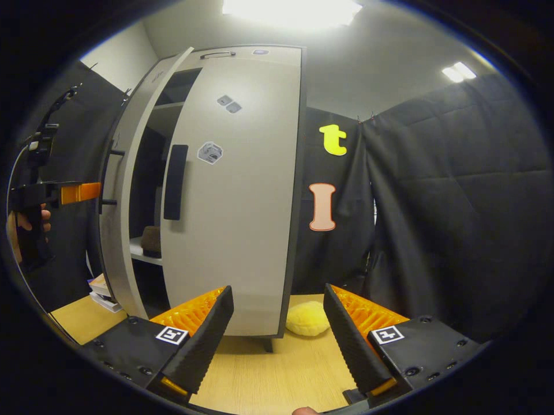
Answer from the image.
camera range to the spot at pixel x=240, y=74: 312 millimeters.
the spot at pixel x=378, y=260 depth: 908 millimeters.
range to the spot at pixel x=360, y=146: 1069 millimeters.
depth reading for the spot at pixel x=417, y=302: 556 millimeters.
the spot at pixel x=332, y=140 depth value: 1065 millimeters.
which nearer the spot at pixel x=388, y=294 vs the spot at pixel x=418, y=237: The spot at pixel x=418, y=237.
